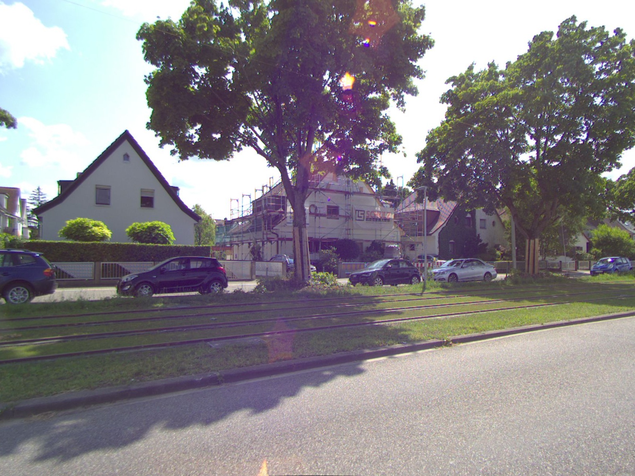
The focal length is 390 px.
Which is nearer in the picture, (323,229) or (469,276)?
(469,276)

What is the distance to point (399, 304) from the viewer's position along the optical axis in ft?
36.7

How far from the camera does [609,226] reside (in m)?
60.3

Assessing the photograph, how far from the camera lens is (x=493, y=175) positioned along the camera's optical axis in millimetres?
22079

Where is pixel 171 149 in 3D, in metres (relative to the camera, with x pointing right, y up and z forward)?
(-5.81, 3.38, 15.55)

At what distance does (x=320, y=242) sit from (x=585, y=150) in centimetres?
1923

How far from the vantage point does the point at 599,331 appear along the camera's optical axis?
23.7ft

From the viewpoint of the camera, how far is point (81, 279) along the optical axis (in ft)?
63.0

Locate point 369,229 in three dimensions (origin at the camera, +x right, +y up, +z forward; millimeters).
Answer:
(4754, 735, 35814)

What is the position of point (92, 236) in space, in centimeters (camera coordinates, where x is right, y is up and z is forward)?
(-1182, 10, 2054)

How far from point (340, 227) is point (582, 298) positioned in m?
22.9

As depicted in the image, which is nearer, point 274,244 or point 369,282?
point 369,282

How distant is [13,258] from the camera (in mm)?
11719

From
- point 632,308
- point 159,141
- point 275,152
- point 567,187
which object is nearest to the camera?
point 632,308

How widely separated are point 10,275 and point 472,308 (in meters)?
13.3

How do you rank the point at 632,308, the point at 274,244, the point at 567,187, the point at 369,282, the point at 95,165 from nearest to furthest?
the point at 632,308, the point at 369,282, the point at 567,187, the point at 95,165, the point at 274,244

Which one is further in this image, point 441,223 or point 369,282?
point 441,223

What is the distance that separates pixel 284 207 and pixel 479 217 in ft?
82.2

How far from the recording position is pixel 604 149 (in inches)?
858

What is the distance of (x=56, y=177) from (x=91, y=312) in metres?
22.2

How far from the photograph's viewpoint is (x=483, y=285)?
17.5 metres

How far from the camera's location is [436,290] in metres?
15.4

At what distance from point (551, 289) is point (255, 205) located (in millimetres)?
25778
